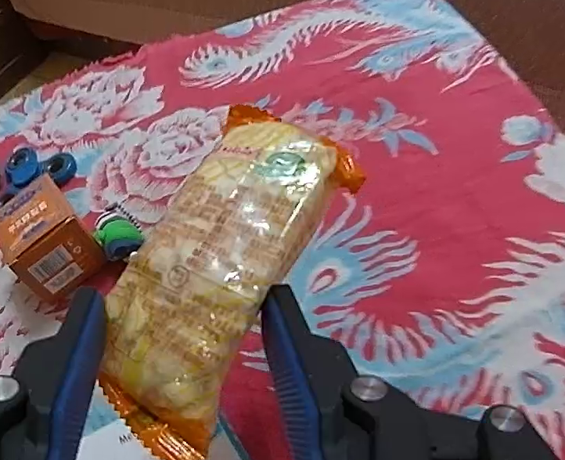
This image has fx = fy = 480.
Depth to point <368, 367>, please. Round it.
Along the camera's viewing axis, point <368, 367> is 8 inches out.
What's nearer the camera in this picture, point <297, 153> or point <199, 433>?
In the comparison between point <297, 153> and point <199, 433>, the closer to the camera is point <199, 433>.
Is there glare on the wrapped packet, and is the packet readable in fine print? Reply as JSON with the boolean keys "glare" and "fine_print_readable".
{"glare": true, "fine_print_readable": false}
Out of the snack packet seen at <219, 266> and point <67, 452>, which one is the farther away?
Between the snack packet seen at <219, 266> and point <67, 452>, the more distant from the lens is the snack packet seen at <219, 266>.
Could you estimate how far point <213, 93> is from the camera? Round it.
Point <213, 93> is at a depth of 13 inches.
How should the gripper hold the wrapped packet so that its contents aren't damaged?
Gently, without squeezing hard.
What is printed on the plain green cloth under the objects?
The cloth is patterned, mainly pinkish-red, white and light blue.
